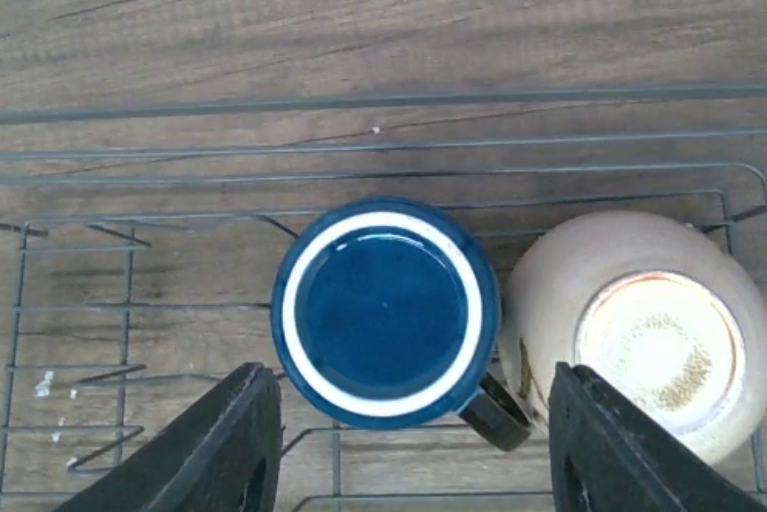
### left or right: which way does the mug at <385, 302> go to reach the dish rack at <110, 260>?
left

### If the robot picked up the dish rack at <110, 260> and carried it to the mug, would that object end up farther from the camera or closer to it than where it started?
closer

